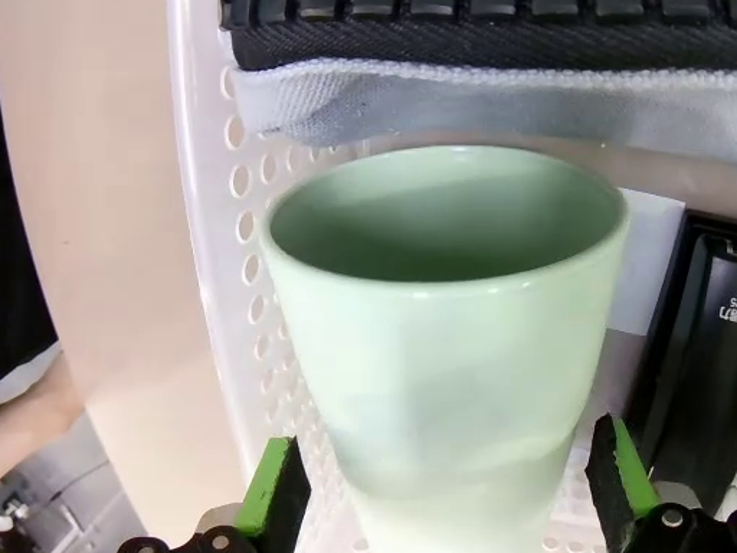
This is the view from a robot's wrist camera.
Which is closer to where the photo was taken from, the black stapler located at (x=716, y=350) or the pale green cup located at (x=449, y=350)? pale green cup
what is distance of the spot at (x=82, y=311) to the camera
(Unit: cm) 29.3
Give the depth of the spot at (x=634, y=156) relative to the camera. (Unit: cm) 14.1
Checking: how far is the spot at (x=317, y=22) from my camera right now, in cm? 6.7
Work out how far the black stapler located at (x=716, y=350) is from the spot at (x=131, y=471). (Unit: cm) 39.8
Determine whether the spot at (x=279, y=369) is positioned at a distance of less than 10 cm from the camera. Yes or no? No
